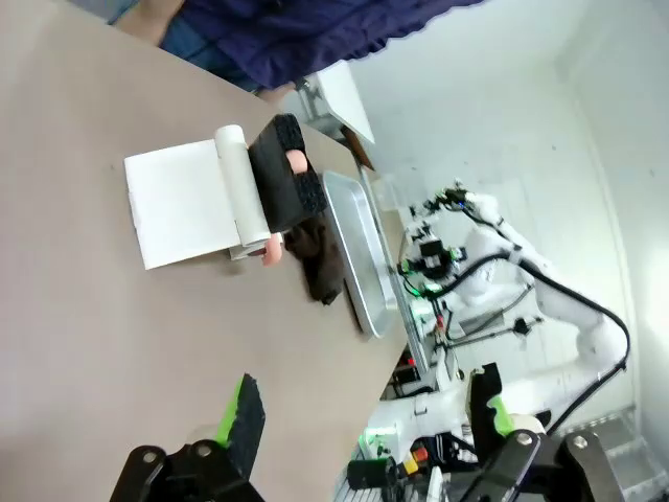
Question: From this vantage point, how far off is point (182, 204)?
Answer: 31 cm

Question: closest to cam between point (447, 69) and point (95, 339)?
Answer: Point (95, 339)

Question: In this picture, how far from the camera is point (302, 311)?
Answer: 53 cm

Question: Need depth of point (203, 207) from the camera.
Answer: 31 cm

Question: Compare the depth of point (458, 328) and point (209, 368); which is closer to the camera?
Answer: Point (209, 368)

